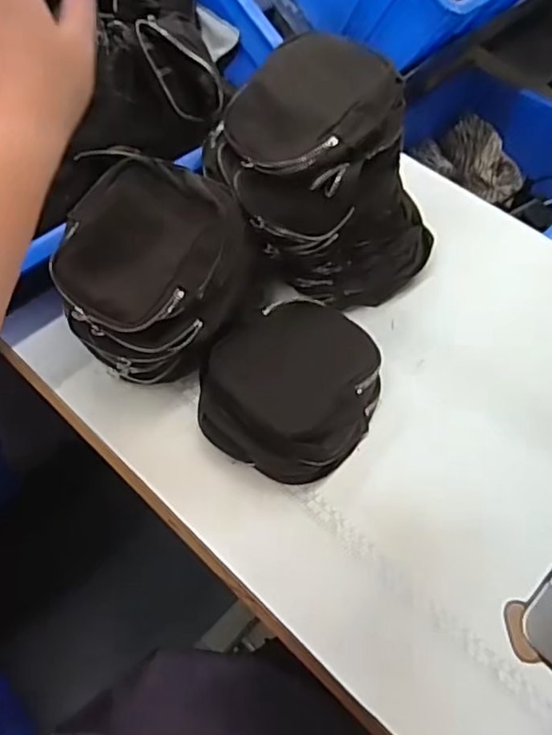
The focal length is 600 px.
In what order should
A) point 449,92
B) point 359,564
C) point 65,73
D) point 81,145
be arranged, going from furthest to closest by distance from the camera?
point 449,92, point 81,145, point 359,564, point 65,73

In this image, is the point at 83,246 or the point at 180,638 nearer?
the point at 83,246

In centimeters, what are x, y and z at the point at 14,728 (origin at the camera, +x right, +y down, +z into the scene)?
(-36.7, 50.9, 76.7)

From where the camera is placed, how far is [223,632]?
3.435ft

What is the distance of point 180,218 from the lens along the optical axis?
20.15 inches

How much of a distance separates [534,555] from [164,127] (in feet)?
1.779

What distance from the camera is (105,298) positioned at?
0.478 meters

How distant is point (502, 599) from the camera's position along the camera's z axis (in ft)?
1.570

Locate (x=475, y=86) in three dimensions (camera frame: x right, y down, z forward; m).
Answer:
(0.354, -0.507, 1.186)

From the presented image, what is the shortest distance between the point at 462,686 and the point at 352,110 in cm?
45.9

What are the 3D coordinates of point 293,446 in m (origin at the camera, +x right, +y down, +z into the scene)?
(0.012, 0.066, 0.491)

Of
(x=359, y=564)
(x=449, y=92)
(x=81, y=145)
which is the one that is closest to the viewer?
(x=359, y=564)

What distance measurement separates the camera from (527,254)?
72.7cm

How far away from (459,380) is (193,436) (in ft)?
0.871

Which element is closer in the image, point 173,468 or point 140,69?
point 173,468

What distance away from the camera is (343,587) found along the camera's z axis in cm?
47.5

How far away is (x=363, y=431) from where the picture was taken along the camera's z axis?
0.547 metres

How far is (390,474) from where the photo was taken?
0.530 meters

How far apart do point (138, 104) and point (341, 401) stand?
0.369 metres

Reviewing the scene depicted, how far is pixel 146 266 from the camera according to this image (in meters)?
0.496

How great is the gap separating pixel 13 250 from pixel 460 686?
0.435 m

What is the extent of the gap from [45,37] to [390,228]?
14.22 inches

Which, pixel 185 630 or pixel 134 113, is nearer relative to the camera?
pixel 134 113
